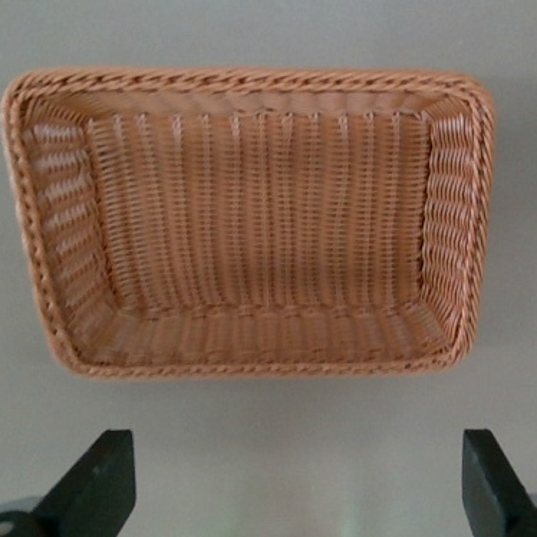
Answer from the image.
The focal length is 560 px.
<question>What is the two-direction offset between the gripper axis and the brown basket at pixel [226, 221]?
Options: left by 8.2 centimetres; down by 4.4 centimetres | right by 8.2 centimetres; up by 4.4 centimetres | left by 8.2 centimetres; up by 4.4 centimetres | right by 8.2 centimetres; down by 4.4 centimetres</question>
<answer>left by 8.2 centimetres; up by 4.4 centimetres</answer>
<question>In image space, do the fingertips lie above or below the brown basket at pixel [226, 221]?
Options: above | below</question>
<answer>below</answer>
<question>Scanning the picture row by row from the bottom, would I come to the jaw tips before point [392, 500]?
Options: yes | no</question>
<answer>no</answer>
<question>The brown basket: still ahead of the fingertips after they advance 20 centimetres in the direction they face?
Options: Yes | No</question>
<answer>Yes</answer>
